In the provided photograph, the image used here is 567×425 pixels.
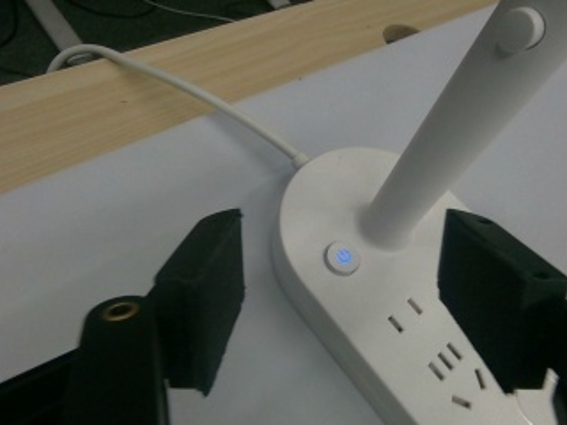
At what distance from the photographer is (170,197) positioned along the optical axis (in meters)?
0.207

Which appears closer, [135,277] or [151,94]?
[135,277]

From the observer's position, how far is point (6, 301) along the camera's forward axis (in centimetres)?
17.2

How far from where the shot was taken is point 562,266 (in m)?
0.225

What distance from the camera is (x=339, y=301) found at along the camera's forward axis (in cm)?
16.1

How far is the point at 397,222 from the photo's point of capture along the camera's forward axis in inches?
6.22

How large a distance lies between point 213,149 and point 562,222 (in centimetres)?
23.0

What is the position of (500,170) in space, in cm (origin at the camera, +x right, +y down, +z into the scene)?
(15.0, -2.9, 25.6)

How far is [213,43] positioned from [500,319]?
28.8 cm

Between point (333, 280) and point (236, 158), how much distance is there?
9.9cm

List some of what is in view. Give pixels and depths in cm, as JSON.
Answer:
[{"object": "small round knob", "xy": [521, 27], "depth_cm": 8.5}]

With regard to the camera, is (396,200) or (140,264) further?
(140,264)

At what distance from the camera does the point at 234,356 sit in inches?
6.82

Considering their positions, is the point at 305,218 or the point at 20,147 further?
the point at 20,147

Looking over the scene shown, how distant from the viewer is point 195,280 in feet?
0.233

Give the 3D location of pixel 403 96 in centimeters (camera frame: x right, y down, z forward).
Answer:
(8.8, -8.5, 27.6)

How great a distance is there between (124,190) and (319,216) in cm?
10.4

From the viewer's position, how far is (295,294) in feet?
0.585
